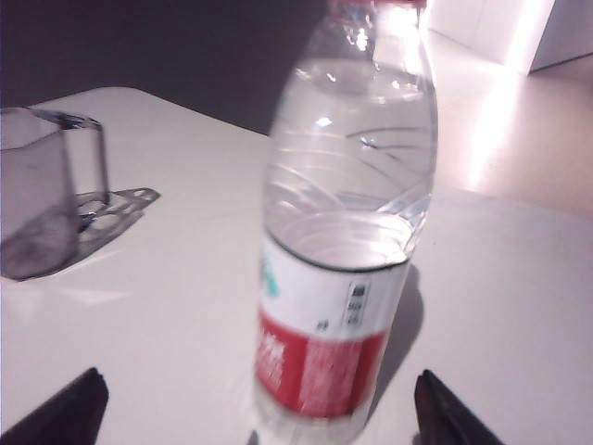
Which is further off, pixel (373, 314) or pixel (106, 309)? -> Pixel (106, 309)
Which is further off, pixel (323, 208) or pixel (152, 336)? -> Pixel (152, 336)
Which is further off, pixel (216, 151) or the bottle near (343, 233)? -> Pixel (216, 151)
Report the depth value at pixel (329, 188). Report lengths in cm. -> 14.3 centimeters
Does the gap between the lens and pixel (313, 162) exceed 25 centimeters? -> No
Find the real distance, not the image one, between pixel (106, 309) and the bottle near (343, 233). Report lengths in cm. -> 21.6 centimeters
